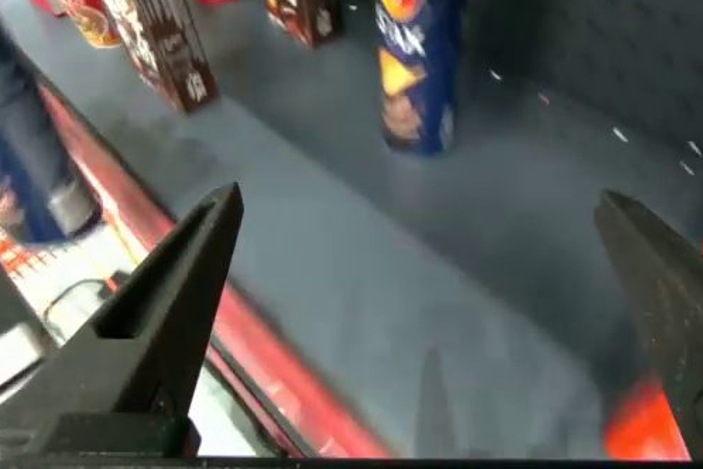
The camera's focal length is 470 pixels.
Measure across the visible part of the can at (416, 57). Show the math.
Real size ≈ 6.0 cm
Edge pixels: (380, 57), (458, 57)
Size in the image = 458 - 380 = 78 px
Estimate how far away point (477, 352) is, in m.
0.321
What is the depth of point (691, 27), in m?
0.306
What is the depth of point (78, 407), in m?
0.065
